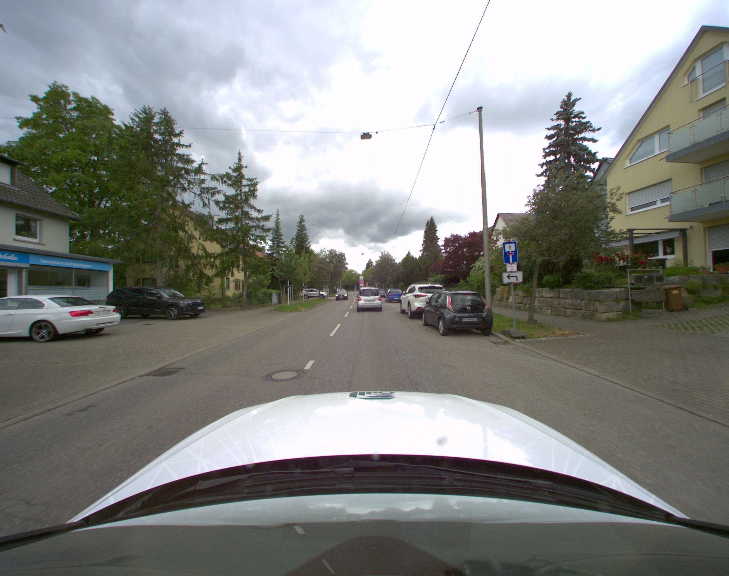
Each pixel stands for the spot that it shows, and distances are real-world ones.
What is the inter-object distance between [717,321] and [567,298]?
4.32 meters

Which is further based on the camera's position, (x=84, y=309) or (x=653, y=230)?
(x=653, y=230)

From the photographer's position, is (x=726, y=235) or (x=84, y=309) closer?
(x=84, y=309)

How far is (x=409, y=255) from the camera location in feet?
197

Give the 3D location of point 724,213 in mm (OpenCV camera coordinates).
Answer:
(15125, -3092, 11373)

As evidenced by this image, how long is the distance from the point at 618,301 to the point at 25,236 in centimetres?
2876

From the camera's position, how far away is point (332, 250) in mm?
61348

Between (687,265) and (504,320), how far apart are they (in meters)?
10.2

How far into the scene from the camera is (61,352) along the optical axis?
7276 millimetres

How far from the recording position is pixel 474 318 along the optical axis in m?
8.66

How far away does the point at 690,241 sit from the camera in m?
13.1

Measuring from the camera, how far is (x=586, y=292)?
10.9 m

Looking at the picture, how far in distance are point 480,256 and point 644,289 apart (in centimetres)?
1827

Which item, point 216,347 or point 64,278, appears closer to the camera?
point 216,347

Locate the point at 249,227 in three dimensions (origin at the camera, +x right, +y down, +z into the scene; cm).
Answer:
(-843, -441, 2036)

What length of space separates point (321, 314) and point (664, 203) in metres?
19.7

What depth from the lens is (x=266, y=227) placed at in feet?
76.0

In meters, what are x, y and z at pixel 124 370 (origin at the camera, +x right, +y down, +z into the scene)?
(-4.97, 1.69, 5.81)

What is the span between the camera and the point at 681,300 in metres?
9.77

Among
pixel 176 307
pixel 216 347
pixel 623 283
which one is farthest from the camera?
pixel 176 307

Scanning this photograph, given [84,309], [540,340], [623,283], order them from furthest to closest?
[623,283]
[84,309]
[540,340]

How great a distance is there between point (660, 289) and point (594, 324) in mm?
2842

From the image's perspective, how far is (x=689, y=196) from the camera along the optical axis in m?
11.8
